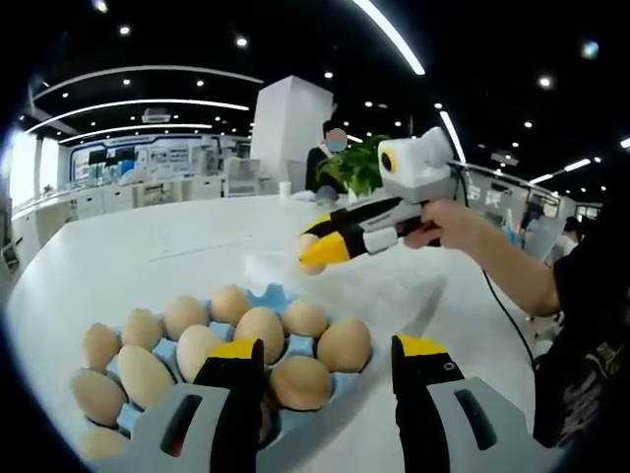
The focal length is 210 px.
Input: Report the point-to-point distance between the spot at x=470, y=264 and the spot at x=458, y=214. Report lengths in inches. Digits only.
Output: 13.8
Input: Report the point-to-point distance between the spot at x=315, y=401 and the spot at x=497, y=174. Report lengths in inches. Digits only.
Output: 271.9
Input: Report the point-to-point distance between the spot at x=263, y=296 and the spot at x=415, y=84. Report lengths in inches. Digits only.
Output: 157.9
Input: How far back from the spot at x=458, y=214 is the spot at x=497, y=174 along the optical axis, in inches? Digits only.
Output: 160.7
